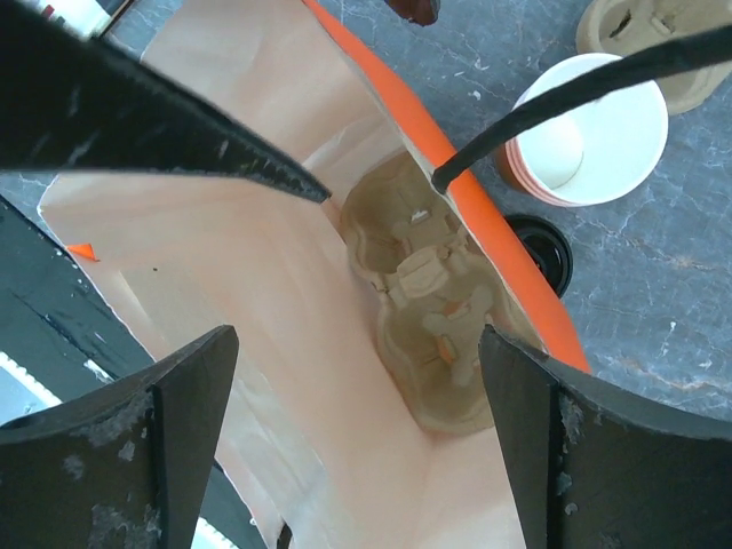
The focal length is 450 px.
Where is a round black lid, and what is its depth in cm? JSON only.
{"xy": [547, 246], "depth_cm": 37.3}
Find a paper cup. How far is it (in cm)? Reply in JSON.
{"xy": [590, 154], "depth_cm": 33.2}
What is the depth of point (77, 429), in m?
0.069
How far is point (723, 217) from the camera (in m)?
0.380
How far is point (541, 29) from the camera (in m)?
0.368
